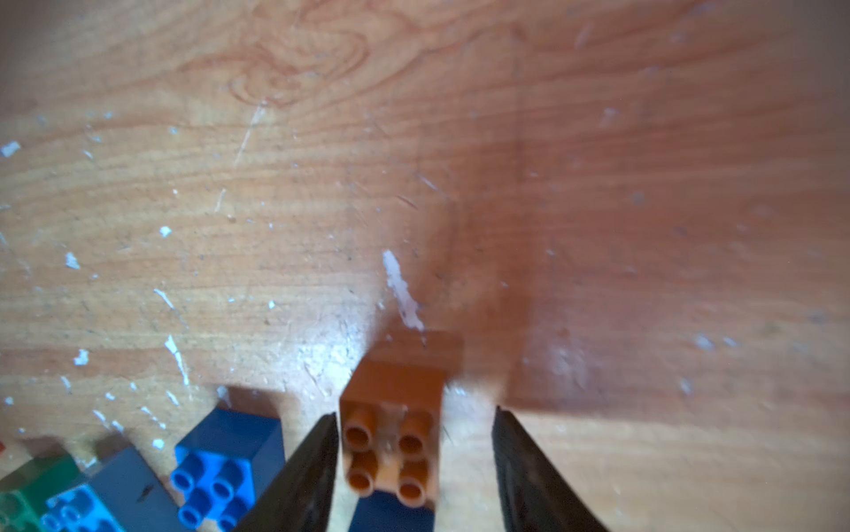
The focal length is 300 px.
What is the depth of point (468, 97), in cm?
8.2
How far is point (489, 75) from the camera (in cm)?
8.0
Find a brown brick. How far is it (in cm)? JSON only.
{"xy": [390, 442], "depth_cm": 9.0}
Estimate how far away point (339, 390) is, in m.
0.114
